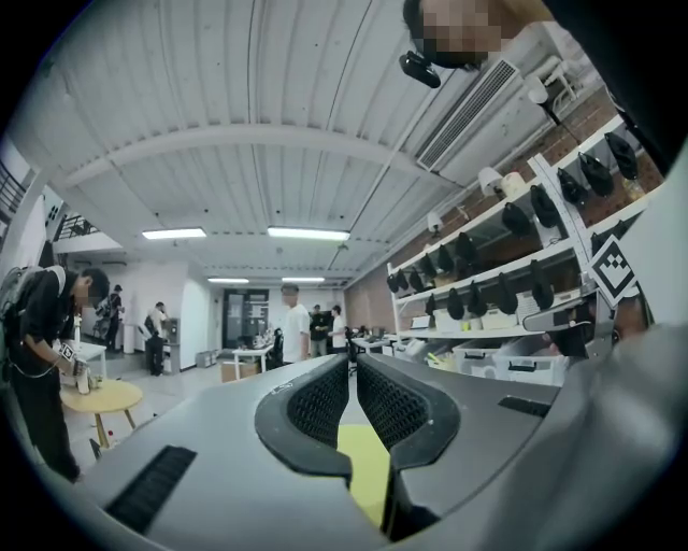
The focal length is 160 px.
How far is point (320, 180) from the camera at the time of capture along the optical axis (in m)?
1.850

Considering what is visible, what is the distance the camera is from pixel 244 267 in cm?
420.5

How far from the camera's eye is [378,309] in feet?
12.912

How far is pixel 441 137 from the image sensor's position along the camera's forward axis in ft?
3.614

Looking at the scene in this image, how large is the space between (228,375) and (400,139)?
4.214m

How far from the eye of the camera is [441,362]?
1.298 m

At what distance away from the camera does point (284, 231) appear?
2166 millimetres

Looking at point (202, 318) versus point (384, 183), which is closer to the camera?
point (384, 183)

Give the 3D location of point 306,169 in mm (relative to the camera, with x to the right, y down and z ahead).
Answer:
(-489, -1215, 1668)

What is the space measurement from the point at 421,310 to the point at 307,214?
94.90 inches

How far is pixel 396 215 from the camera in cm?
267.3

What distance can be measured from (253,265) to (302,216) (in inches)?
103.68

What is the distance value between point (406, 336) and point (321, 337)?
7.673ft

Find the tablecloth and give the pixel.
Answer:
[364,469]

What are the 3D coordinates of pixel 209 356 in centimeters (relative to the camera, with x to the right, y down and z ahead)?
(-396.8, 235.6, 346.2)

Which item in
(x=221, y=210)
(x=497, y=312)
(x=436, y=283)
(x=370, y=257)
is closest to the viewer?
(x=497, y=312)

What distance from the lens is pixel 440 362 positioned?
130.5 cm

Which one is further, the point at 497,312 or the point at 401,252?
the point at 401,252
